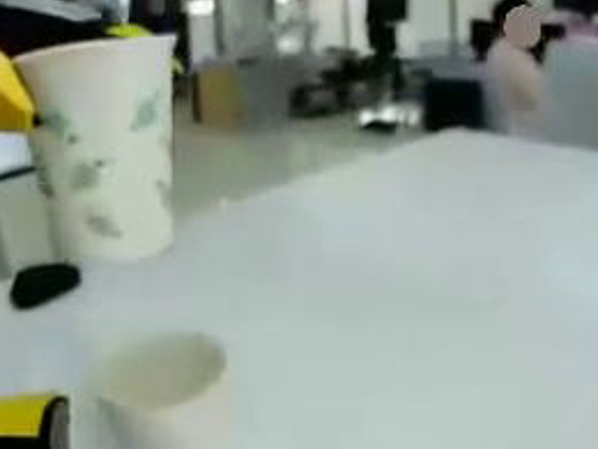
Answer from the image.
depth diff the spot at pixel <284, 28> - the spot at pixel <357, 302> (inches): 202
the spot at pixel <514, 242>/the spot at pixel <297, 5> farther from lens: spot at pixel <297, 5>
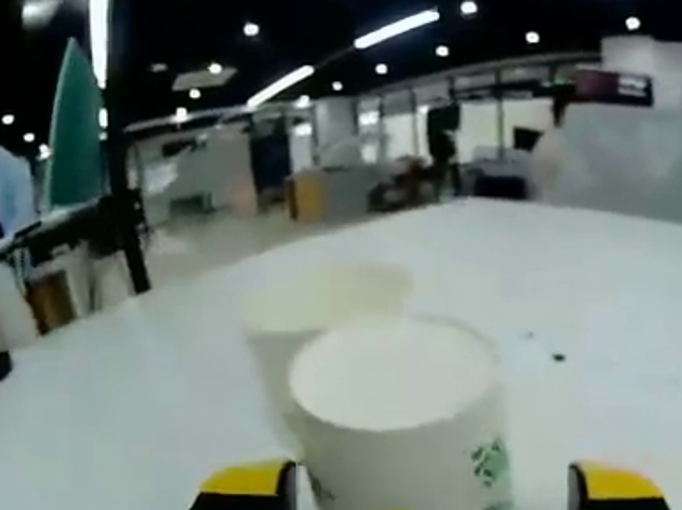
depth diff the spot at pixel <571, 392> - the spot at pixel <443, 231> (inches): -17
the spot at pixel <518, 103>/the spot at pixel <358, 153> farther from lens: spot at pixel <358, 153>
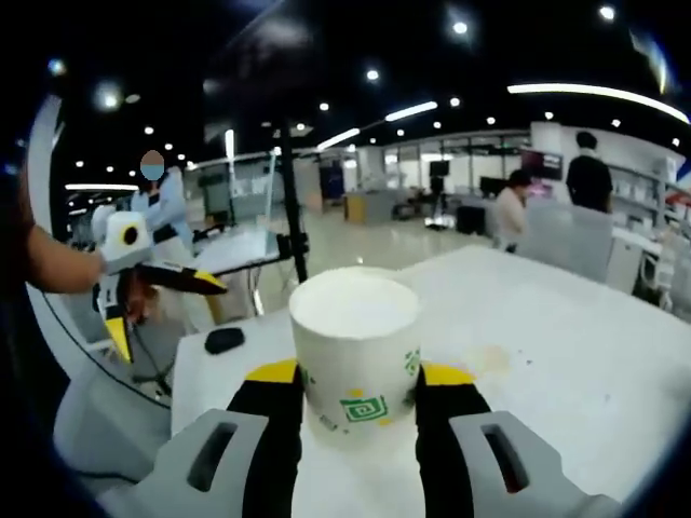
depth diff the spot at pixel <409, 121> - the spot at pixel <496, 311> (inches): 175
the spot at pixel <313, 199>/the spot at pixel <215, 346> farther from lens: spot at pixel <313, 199>
